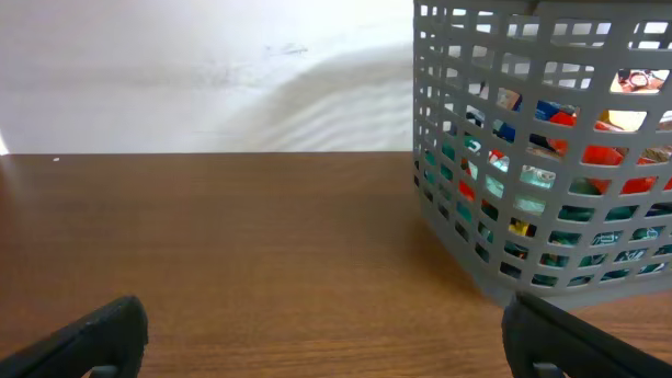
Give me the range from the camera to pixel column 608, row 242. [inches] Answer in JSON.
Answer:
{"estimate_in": 11.1}
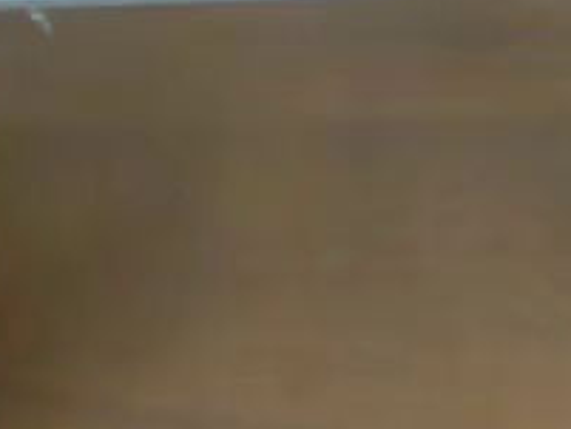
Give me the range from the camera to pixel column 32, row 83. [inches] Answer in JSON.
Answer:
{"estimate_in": 28.9}
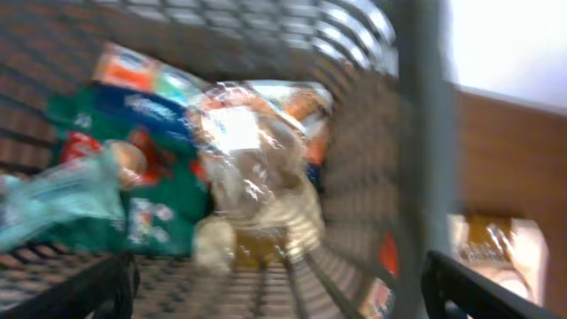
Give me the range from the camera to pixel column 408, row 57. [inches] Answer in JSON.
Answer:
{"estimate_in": 7.6}
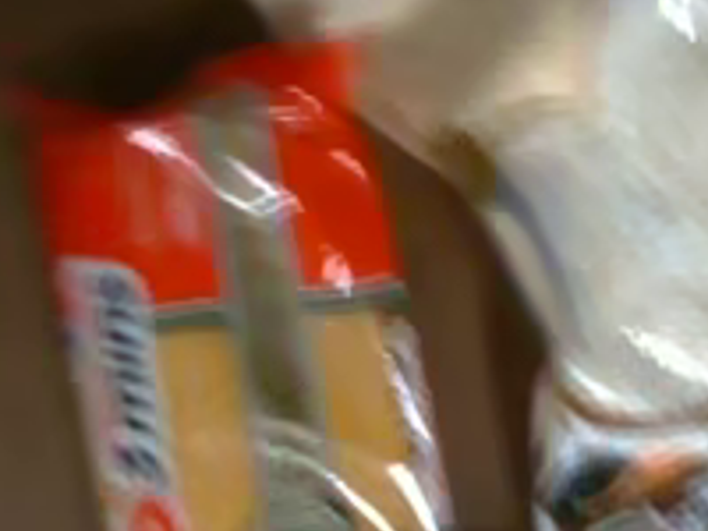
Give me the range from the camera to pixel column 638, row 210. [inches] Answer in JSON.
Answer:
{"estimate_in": 10.6}
